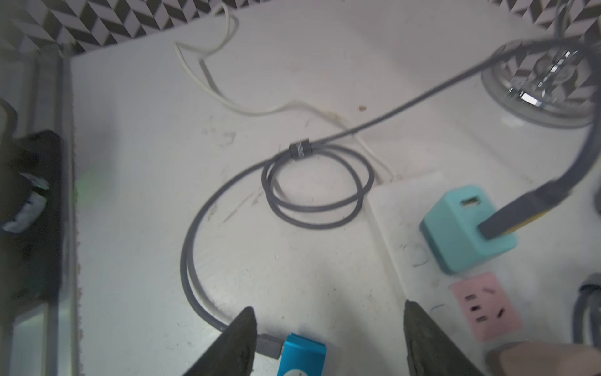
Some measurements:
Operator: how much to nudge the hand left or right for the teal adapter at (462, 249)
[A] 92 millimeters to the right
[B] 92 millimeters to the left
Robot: A
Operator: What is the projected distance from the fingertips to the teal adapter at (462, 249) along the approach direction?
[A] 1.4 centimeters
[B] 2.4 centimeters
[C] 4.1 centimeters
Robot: C
